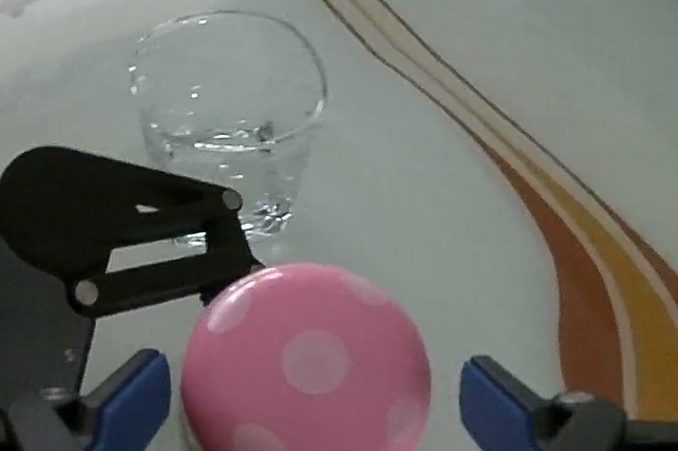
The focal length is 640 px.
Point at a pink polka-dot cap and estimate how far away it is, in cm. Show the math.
Pixel: (307, 375)
Opposite edges: (190, 433), (420, 337)
Span in the image = √((420 − 190)² + (433 − 337)²) = 249 px
Real span ≈ 6.3 cm
Distance = focal length × real span ÷ span in the image = 640 × 6.3 ÷ 249 = 16.2 cm
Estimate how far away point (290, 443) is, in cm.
14.2
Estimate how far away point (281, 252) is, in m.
0.343
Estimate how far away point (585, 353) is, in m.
0.332
